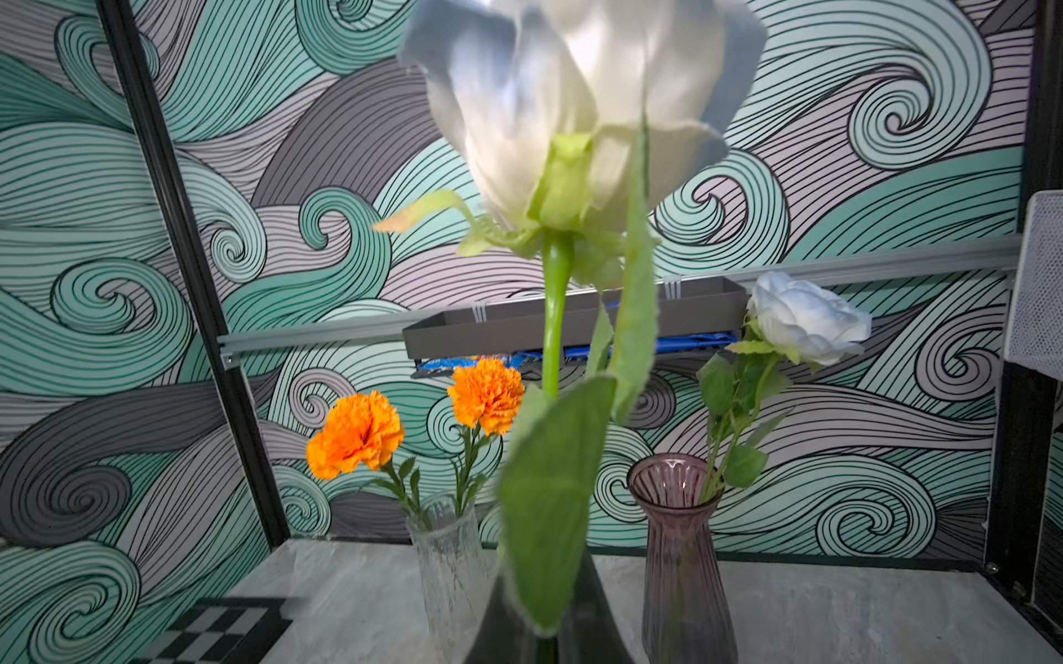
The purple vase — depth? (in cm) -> 39.1cm.
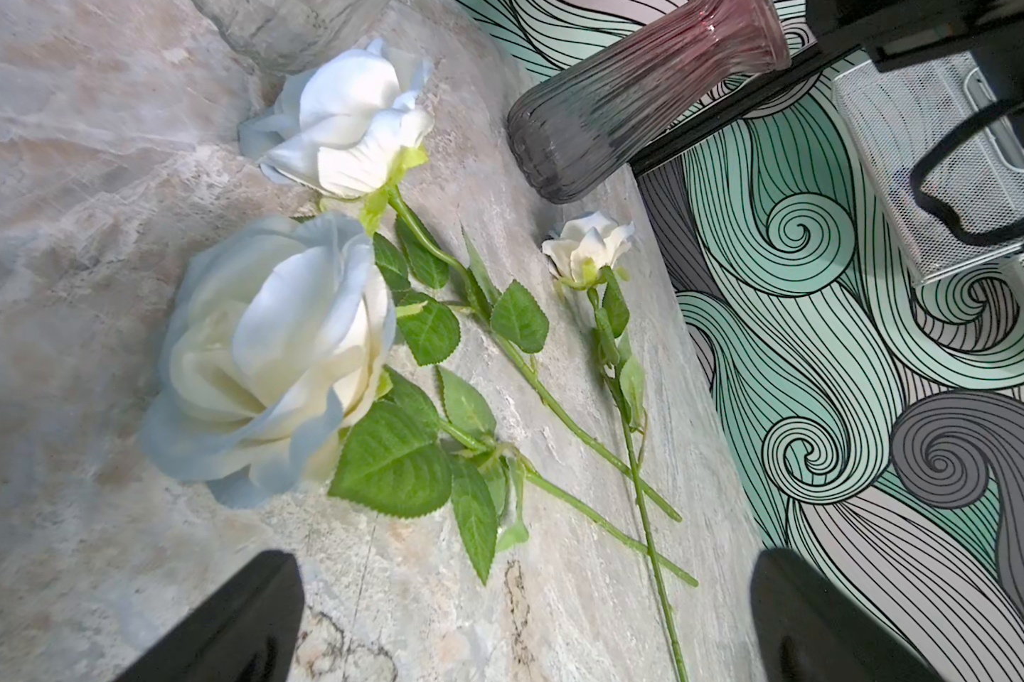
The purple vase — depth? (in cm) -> 40.3cm.
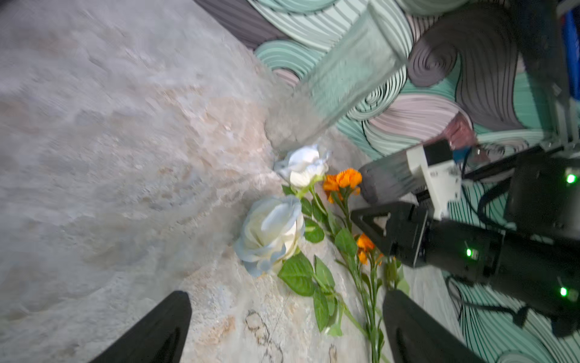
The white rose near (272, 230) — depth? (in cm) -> 19.8cm.
